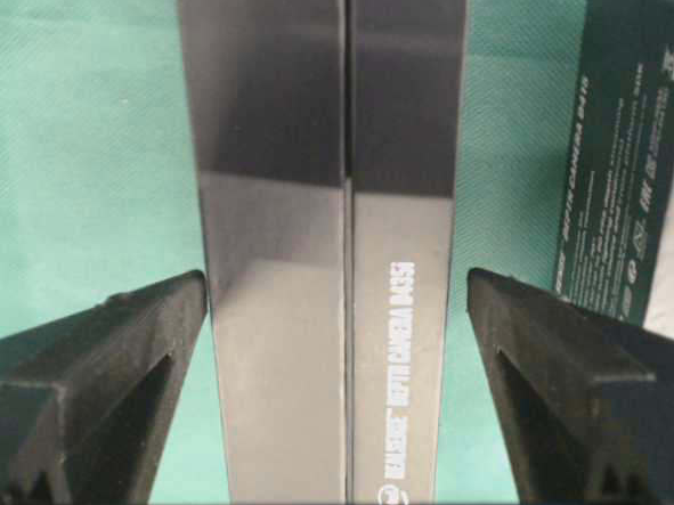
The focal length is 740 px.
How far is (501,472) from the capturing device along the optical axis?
0.292 meters

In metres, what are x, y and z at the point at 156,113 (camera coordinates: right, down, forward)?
(-0.056, -0.043, 0.232)

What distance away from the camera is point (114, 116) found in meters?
0.234

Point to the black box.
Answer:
(331, 241)

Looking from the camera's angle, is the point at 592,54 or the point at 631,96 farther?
the point at 592,54

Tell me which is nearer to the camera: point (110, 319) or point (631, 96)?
point (110, 319)

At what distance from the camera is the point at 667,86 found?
5.64 inches

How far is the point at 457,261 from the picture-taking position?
0.815 ft

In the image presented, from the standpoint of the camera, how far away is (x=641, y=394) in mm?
85

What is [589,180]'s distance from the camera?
0.668 ft

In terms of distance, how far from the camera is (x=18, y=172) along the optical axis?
0.248m

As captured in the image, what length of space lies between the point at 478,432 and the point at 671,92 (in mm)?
175

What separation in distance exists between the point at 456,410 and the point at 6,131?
186 millimetres

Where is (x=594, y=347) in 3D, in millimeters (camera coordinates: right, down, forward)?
(34, 13, 98)

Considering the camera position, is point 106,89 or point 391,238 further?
point 106,89

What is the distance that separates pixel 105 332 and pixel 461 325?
0.572ft

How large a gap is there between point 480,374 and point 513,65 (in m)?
0.112

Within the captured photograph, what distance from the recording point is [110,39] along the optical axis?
0.730ft
